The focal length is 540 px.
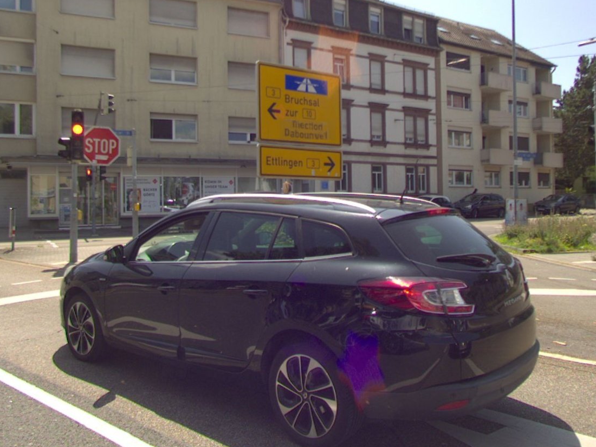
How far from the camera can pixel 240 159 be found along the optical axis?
2932 centimetres

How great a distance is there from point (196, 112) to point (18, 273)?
18813 mm

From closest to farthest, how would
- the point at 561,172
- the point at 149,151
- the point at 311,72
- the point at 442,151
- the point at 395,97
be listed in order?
the point at 311,72 < the point at 149,151 < the point at 395,97 < the point at 442,151 < the point at 561,172

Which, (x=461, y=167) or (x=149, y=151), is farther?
(x=461, y=167)

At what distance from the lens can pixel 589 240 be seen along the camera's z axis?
14.2 m

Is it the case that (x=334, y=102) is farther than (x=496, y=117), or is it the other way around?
(x=496, y=117)

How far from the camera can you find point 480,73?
132 ft

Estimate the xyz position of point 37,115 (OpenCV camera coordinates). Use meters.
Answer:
(-12.35, -4.97, 24.97)

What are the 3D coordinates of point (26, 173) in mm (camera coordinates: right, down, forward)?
(-13927, -2512, 27308)

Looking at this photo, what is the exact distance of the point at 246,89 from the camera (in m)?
29.7

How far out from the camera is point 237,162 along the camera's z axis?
29376 mm

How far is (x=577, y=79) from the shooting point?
5465 cm

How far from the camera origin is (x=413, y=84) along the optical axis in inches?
1439

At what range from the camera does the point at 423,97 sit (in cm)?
3673

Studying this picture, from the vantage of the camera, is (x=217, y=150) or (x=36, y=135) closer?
(x=36, y=135)

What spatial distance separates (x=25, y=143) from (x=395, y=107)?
2231 cm

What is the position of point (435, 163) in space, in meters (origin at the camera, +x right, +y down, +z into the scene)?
(9.56, -4.07, 37.66)

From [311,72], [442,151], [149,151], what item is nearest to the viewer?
[311,72]

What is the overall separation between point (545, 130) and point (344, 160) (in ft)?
130

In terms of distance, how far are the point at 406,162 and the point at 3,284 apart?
97.9ft

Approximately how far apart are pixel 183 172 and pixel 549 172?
106 ft

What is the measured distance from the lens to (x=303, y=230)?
11.3 feet

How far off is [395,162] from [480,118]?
9.51m
